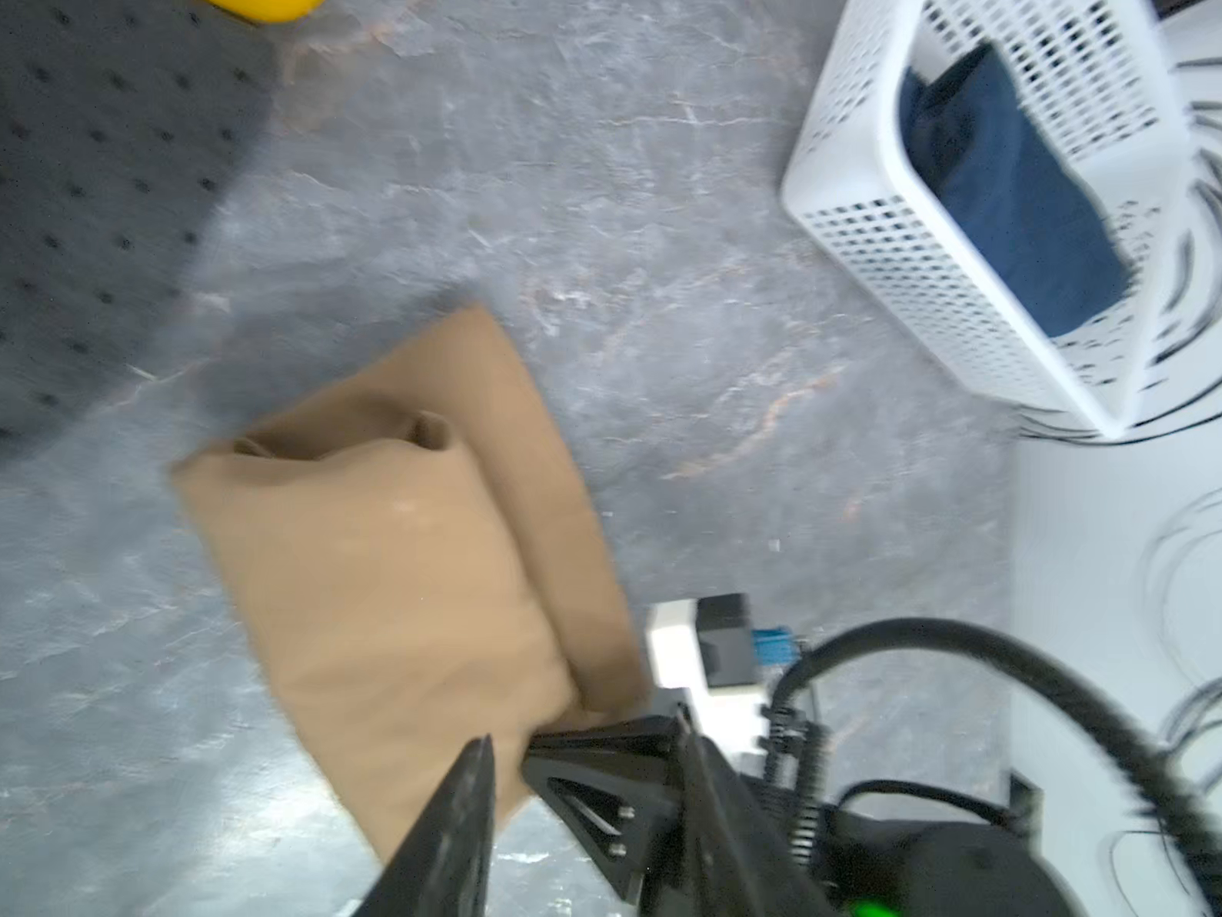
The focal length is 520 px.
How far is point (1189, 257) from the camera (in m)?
0.418
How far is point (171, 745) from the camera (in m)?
0.219
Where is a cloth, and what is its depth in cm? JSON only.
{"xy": [393, 515], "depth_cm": 21.1}
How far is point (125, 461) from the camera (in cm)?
20.6
